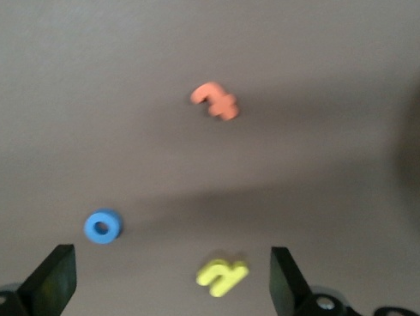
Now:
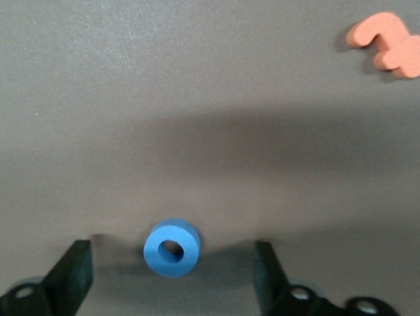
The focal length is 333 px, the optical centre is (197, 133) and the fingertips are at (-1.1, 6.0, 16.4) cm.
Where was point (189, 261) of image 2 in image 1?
[111, 233]
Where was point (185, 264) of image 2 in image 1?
[110, 235]
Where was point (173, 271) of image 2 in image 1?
[103, 239]
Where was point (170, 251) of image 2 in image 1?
[101, 228]
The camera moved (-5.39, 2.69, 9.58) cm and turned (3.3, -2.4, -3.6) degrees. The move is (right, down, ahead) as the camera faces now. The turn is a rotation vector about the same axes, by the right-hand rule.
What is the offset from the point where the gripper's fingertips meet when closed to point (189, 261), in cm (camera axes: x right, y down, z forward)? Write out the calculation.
In image 1: (111, 233)
Lens distortion: small
With the camera's turn undone = (111, 233) rotated by (-3.3, 2.4, 3.6) degrees = (118, 248)
Disparity in x = 118 - 189 = -71 px
Pixels from centre = 118 - 197 = -79 px
Depth = (focal length * move right - pixels from centre * move ahead) / disparity = (333 * (-5.39) - (-79) * 9.58) / (-71) = (-1794.87 - (-756.82)) / (-71) = -1038.05 / (-71) = 14.6 cm
Right of the camera = (x - centre x) * depth / focal length = (189 - 197) * 14.6 / 333 = -0.4 cm
Down from the camera = (y - centre y) * depth / focal length = (261 - 133) * 14.6 / 333 = 5.6 cm
From the fingertips = (right, down, depth) - fingertips = (-0.4, 5.6, 14.6) - (-1.1, 6.0, 16.4) = (0.7, -0.4, -1.8) cm
Between the fingers? yes
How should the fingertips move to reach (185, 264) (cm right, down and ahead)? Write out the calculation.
In image 1: (110, 235)
Lens distortion: small
With the camera's turn undone = (110, 235) rotated by (-3.3, 2.4, 3.6) degrees = (116, 250)
Disparity in x = 116 - 185 = -69 px
Pixels from centre = 116 - 197 = -81 px
Depth = (focal length * move right - pixels from centre * move ahead) / disparity = (333 * (-5.39) - (-81) * 9.58) / (-69) = (-1794.87 - (-775.98)) / (-69) = -1018.89 / (-69) = 14.8 cm
Right of the camera = (x - centre x) * depth / focal length = (185 - 197) * 14.8 / 333 = -0.5 cm
Down from the camera = (y - centre y) * depth / focal length = (264 - 133) * 14.8 / 333 = 5.8 cm
From the fingertips = (right, down, depth) - fingertips = (-0.5, 5.8, 14.8) - (-1.1, 6.0, 16.4) = (0.6, -0.2, -1.6) cm
Between the fingers? yes
